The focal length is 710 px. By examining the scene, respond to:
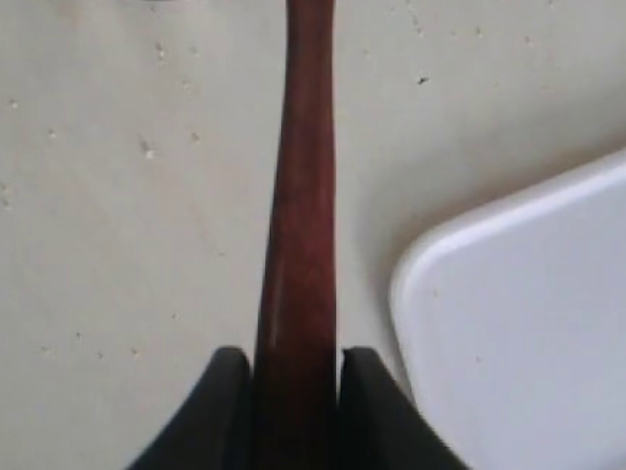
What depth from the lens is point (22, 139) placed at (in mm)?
236

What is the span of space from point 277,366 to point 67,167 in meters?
0.164

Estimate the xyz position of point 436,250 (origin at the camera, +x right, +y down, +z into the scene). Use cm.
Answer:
(5.0, 0.6, 29.1)

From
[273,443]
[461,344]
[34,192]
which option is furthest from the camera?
[461,344]

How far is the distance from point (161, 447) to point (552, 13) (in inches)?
9.56

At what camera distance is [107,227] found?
0.255 m

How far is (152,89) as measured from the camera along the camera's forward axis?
241 mm

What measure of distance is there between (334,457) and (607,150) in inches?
9.44

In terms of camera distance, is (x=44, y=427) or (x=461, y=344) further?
(x=461, y=344)

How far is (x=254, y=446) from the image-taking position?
0.340 feet

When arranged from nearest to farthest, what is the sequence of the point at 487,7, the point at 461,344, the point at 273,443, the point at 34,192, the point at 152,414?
the point at 273,443 → the point at 34,192 → the point at 487,7 → the point at 152,414 → the point at 461,344

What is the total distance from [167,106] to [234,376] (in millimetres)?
160

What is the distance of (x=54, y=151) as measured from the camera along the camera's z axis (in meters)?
0.240

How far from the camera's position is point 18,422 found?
10.73 inches

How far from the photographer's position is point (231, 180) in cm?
26.1

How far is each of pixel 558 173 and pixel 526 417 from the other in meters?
0.120

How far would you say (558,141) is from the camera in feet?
0.967

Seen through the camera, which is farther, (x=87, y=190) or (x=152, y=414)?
(x=152, y=414)

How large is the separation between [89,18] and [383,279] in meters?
0.150

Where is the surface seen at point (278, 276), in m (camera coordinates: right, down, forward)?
(-0.005, 0.006, 0.108)

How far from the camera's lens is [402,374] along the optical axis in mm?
316

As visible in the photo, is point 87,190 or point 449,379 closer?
point 87,190

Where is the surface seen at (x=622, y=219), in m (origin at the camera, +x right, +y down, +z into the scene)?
(0.135, -0.007, 0.317)
